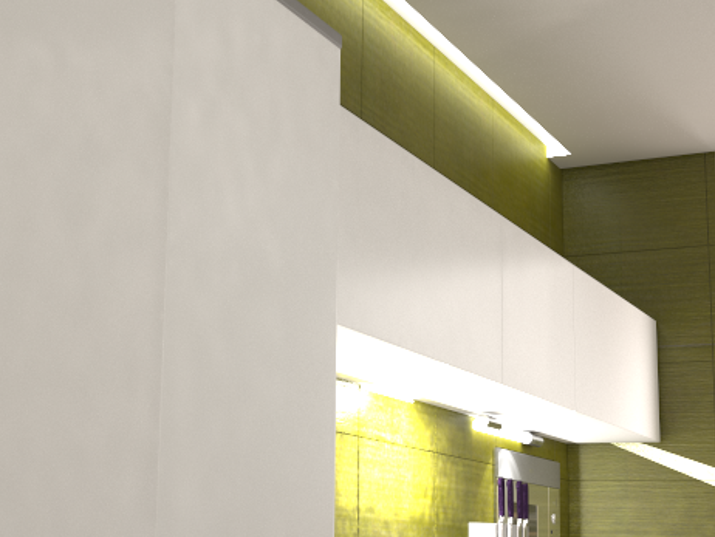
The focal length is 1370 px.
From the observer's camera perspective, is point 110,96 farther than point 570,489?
No

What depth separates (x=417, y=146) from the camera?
3.96 m

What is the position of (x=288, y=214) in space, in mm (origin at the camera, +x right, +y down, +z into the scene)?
(-108, -84, 2142)

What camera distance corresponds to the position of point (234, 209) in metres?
1.98

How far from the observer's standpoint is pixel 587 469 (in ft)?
16.6

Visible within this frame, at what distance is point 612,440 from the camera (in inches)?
194

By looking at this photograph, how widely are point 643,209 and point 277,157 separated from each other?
3.25 metres

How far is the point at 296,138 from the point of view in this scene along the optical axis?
2.19 meters

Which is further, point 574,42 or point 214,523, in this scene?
point 574,42

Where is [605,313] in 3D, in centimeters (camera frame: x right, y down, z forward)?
(77, 14, 441)

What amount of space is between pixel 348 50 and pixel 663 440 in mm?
2127

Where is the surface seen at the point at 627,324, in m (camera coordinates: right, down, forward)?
(0.89, 0.18, 4.65)

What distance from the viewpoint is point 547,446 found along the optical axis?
192 inches

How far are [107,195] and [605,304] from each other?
295 centimetres

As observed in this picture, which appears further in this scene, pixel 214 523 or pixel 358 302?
pixel 358 302

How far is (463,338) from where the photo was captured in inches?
126

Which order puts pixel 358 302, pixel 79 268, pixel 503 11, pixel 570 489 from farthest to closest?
pixel 570 489 → pixel 503 11 → pixel 358 302 → pixel 79 268

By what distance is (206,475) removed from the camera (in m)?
1.85

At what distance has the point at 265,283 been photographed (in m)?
2.05

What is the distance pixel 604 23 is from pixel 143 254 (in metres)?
2.43

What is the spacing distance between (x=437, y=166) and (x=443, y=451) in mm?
834

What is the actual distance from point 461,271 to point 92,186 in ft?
5.52

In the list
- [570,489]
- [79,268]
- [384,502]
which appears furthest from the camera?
[570,489]
